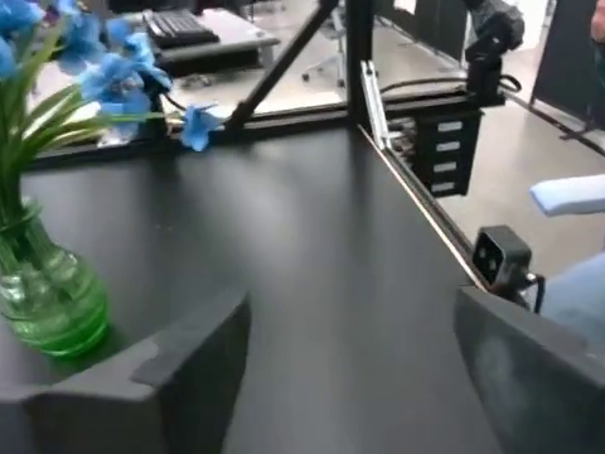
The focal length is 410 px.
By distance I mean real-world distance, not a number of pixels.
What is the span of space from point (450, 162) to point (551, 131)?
94.33 inches

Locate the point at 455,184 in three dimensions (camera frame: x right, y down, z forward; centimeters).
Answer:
(32.0, -8.8, 84.0)

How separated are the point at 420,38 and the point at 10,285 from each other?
463.8 cm

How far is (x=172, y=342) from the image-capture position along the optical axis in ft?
0.237

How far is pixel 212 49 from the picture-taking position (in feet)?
3.398

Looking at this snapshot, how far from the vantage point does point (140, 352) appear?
69mm

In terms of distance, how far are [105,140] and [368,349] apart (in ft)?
1.889

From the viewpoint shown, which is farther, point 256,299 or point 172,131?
point 172,131

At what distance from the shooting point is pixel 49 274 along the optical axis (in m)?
0.316

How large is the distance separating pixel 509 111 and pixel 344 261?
311.4 cm

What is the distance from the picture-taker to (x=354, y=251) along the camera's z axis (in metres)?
0.424

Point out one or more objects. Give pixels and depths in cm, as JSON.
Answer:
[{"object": "black table", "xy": [314, 215], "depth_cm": 48.5}, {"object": "green vase", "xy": [53, 300], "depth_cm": 31.8}, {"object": "blue flowers", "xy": [25, 57], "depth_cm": 23.8}]

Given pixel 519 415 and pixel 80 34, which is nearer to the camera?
pixel 519 415

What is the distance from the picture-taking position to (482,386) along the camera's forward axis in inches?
3.54

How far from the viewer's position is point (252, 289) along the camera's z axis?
1.289ft

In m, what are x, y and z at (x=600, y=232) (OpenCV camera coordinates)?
(1.363, 0.026, 1.799)

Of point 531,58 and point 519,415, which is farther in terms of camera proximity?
point 531,58

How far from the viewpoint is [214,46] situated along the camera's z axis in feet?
3.419
